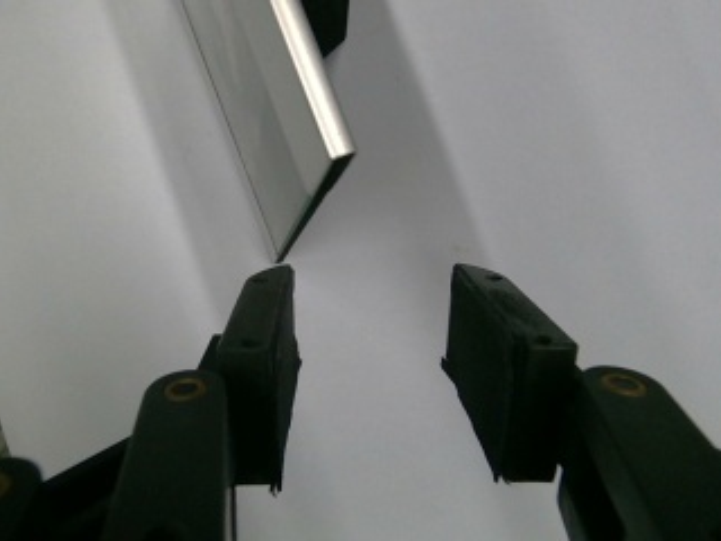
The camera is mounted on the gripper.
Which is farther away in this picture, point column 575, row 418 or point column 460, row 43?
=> point column 460, row 43
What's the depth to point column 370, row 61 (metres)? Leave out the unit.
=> 0.251
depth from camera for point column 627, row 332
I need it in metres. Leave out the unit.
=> 0.253
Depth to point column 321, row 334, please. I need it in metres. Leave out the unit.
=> 0.248
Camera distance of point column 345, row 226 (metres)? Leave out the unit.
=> 0.250
